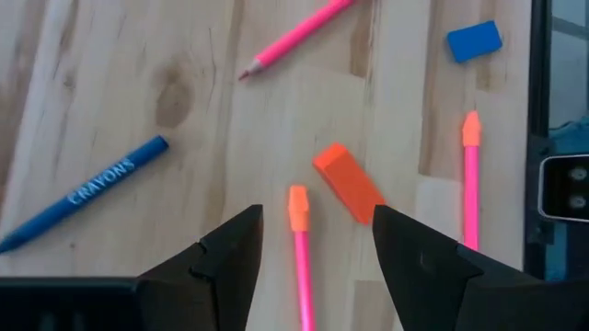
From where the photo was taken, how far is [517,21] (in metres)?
0.23

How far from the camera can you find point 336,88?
0.613ft

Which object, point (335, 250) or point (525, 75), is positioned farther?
point (525, 75)

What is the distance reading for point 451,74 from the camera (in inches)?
8.34

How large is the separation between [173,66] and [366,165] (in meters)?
0.13

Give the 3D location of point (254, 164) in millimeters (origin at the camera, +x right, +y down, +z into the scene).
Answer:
(-24, -2, 169)

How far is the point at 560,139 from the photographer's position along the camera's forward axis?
23.1 cm

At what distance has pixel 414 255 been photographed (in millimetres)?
78

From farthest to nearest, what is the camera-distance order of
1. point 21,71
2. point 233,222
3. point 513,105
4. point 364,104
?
1. point 513,105
2. point 364,104
3. point 21,71
4. point 233,222

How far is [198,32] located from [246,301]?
14.7 centimetres

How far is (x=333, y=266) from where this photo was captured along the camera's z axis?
7.01 inches

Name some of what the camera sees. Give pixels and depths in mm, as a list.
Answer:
- blue eraser (474, 41): 211 mm
- blue crayon (87, 192): 141 mm
- orange-red eraser (351, 182): 178 mm

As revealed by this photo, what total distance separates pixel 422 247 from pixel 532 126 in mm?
222

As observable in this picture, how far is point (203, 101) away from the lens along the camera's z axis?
0.16 metres

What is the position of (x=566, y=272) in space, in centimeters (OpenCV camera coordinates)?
(19.8, 7.7, 21.7)

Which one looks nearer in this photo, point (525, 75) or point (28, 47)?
point (28, 47)

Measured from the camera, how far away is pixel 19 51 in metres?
0.14

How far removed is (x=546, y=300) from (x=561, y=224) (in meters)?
0.23
